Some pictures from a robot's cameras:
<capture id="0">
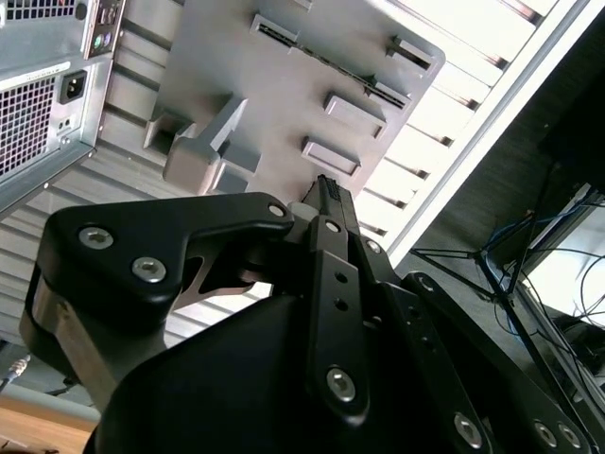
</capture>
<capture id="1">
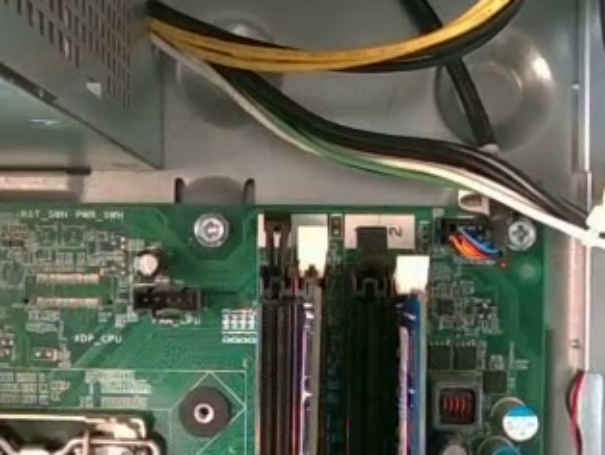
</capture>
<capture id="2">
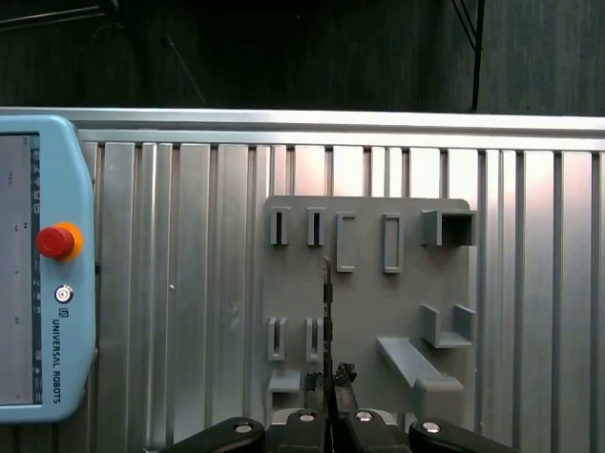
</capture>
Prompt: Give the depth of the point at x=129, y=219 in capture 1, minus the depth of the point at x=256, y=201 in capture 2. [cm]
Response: -21.0 cm

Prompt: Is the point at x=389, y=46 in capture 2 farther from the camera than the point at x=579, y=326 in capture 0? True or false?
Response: False

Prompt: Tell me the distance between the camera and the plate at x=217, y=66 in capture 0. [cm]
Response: 33.1 cm

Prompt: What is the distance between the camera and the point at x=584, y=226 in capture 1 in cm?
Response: 17.1 cm

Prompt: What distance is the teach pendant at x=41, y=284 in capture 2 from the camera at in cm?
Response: 35.5 cm

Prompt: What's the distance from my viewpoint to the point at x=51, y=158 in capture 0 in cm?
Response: 32.5 cm

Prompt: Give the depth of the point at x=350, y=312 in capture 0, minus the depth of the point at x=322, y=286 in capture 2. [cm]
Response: -29.5 cm

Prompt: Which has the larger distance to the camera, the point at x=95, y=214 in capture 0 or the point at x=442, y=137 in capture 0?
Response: The point at x=442, y=137 in capture 0

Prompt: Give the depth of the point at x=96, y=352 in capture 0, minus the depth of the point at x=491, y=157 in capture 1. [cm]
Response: -11.0 cm

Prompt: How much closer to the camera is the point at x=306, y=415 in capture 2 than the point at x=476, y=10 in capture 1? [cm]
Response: 3.7 cm

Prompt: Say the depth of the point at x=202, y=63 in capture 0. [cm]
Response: 33.1 cm

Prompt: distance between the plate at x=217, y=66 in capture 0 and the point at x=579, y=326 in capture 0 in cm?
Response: 177.2 cm

